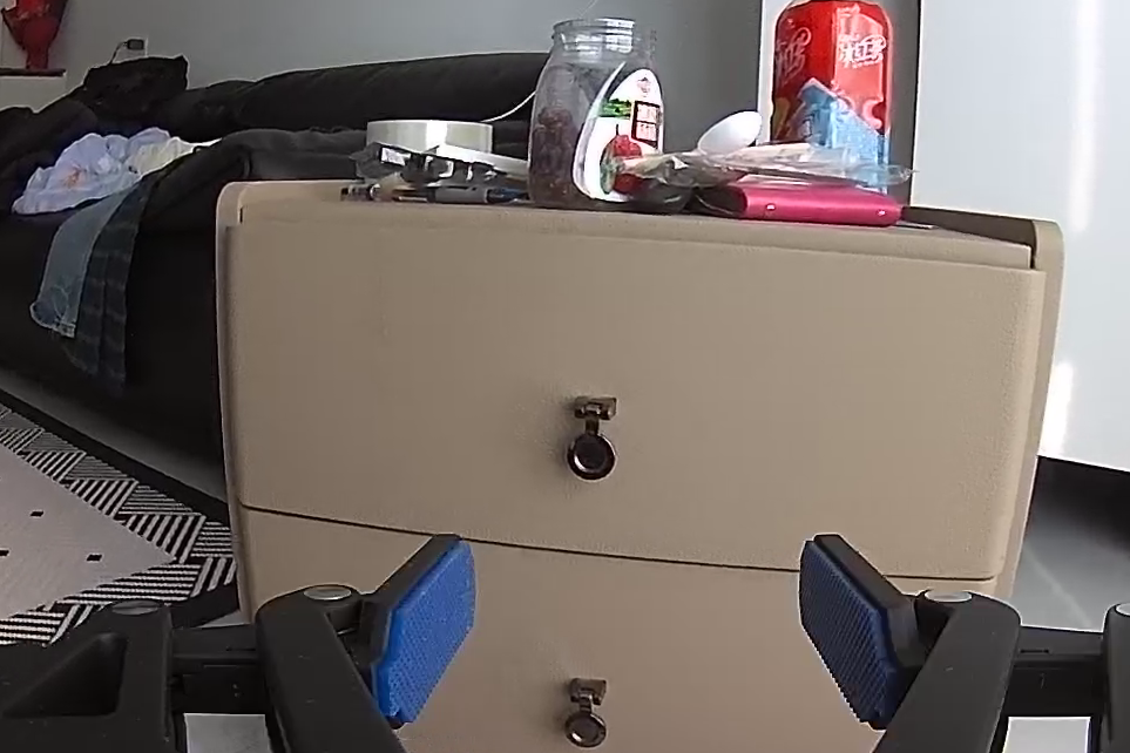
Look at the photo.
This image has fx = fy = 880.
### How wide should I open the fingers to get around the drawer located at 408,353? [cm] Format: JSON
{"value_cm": 16.5}

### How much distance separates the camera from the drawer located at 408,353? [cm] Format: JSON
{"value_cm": 42.4}

